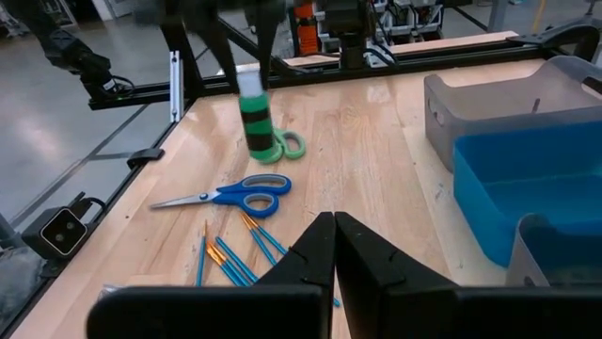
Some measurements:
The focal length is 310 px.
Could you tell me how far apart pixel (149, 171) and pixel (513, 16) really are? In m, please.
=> 3.921 m
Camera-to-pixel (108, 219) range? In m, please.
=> 0.409 m
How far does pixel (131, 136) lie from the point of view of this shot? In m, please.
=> 2.449 m
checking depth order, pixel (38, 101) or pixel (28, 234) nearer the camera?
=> Pixel (28, 234)
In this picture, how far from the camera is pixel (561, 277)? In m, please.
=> 0.244 m
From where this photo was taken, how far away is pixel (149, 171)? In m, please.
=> 0.486 m
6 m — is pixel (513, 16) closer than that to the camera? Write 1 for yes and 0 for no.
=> 1
